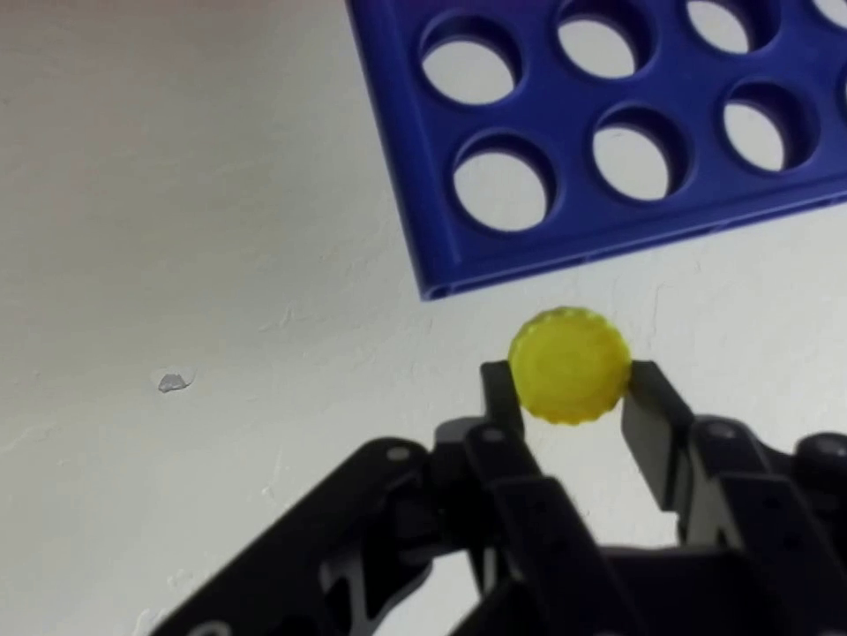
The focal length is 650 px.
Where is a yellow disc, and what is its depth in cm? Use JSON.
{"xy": [571, 360], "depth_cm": 16.0}
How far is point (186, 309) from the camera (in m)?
0.334
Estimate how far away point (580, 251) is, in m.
0.147
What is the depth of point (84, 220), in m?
0.328
